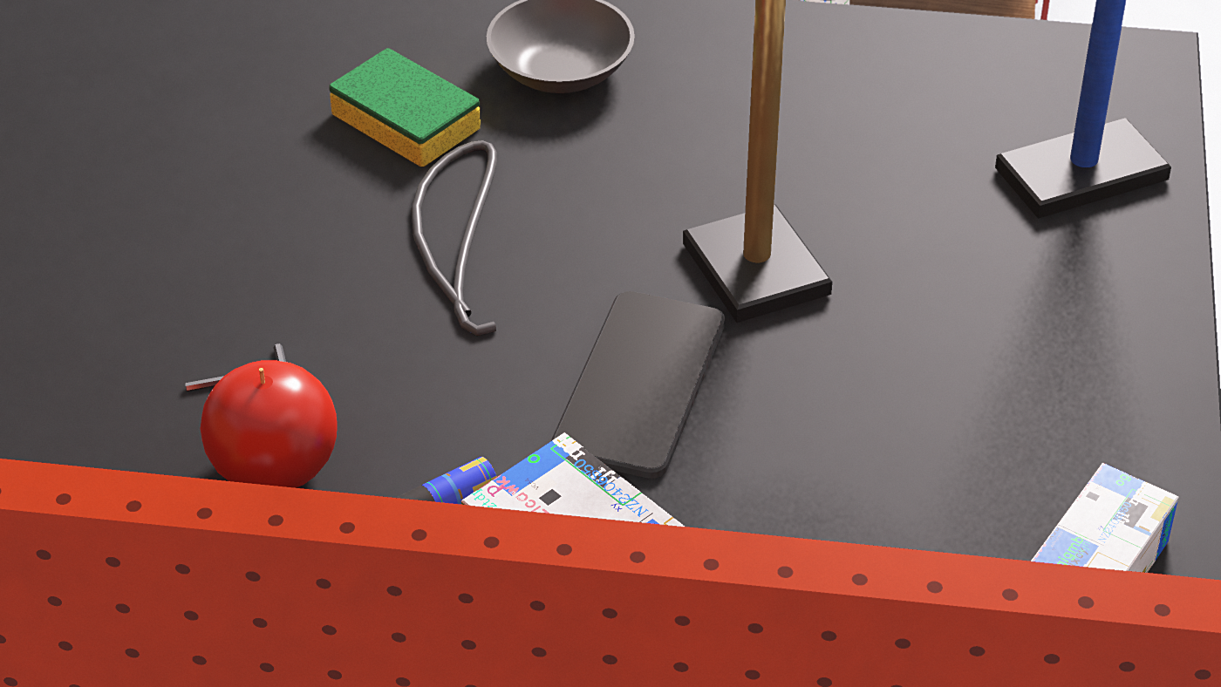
**Question:** Checking: how far is point x=584, y=467 from my camera right now (feet)? Use a full sentence.
**Answer:** Measured from the camera, point x=584, y=467 is 4.5 ft away.

**Question:** Report the depth value at the sponge located at x=405, y=106. Use feet. Use a full sentence.
**Answer:** The sponge located at x=405, y=106 has a depth from the camera of 5.4 ft.

**Question:** how far is the phone located at x=642, y=382 from the bowl located at x=560, y=43 in real life
Use feet. Use a full sentence.
**Answer:** The phone located at x=642, y=382 lies at a distance from the bowl located at x=560, y=43 of about 1.1 ft.

**Question:** how far is the sponge located at x=405, y=106 from point x=1084, y=202 in real life
Use feet. Use a full sentence.
**Answer:** The segment joining point x=1084, y=202 and the sponge located at x=405, y=106 has a length of 1.5 ft.

**Question:** Depth of the bowl located at x=560, y=43 from the viewer (feet)? Use a full sentence.
**Answer:** The image puts the bowl located at x=560, y=43 at a depth of 5.7 ft.

**Question:** depth of the phone located at x=642, y=382
Use feet. Use a full sentence.
**Answer:** From the viewpoint of this photo, the phone located at x=642, y=382 is 4.9 ft away.

**Question:** What distance is point x=426, y=260 from the camera at (feet)? Use a full sentence.
**Answer:** Point x=426, y=260 is at a depth of 5.1 ft.

